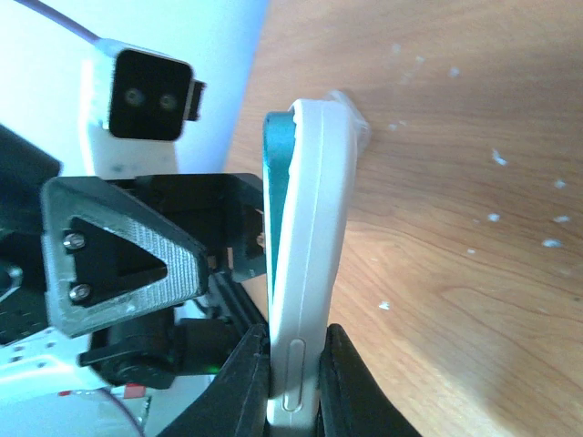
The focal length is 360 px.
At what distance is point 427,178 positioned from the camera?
22.5 centimetres

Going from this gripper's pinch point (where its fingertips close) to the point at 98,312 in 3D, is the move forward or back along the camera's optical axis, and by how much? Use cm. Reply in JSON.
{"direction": "forward", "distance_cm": 4.7}

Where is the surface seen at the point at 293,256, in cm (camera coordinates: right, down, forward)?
(0.1, 0.8, 7.2)

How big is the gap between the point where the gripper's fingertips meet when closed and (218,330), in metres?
0.331

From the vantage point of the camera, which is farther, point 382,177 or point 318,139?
point 382,177

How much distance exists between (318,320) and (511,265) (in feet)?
0.458

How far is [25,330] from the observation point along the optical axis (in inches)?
10.13

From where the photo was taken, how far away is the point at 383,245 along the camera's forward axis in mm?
248

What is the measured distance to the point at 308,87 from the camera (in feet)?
1.259

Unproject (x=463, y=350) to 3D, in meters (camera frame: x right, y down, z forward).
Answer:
(0.091, 0.070, 0.186)

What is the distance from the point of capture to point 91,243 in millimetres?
148

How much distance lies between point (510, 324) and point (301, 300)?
0.142 metres

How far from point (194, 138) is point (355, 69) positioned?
39.6 cm

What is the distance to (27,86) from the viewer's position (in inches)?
20.25

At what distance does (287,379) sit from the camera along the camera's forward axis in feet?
0.258

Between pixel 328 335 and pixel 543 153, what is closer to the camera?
pixel 328 335

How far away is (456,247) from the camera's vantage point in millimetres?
199

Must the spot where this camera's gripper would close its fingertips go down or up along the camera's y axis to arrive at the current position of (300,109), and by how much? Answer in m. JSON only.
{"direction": "up", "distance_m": 0.054}

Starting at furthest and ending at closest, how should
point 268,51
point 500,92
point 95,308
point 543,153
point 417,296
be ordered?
point 268,51 > point 417,296 > point 500,92 > point 543,153 > point 95,308

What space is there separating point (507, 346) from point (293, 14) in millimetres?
441

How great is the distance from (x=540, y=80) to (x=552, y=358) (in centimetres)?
13.1

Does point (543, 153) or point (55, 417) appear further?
point (55, 417)

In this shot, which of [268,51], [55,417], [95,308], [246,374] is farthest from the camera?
[55,417]

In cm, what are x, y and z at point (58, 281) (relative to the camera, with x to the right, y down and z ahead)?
(-9.7, 2.7, 14.7)

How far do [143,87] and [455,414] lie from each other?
0.227 metres

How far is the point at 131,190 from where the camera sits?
17.9 centimetres

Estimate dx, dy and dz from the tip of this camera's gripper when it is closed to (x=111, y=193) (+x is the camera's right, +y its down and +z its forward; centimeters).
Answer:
(-7.1, -4.2, 4.3)
